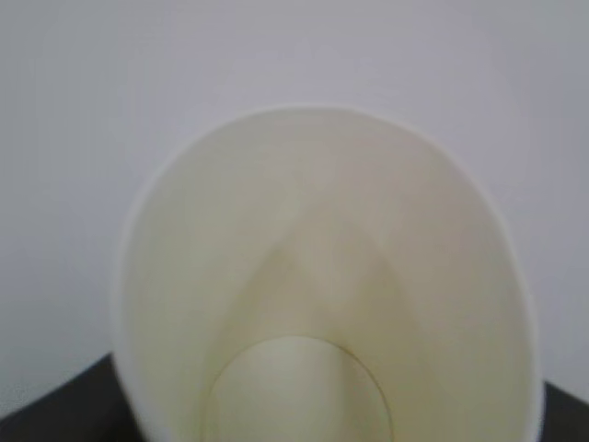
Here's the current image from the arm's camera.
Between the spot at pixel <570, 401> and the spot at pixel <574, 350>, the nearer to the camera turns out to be the spot at pixel <570, 401>.
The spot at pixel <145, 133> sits 23.0 centimeters from the camera.
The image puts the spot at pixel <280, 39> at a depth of 31.0 centimeters.
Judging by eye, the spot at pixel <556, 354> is 15.7 centimeters from the camera.
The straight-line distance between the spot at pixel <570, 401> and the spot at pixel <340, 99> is 21.2 centimeters.
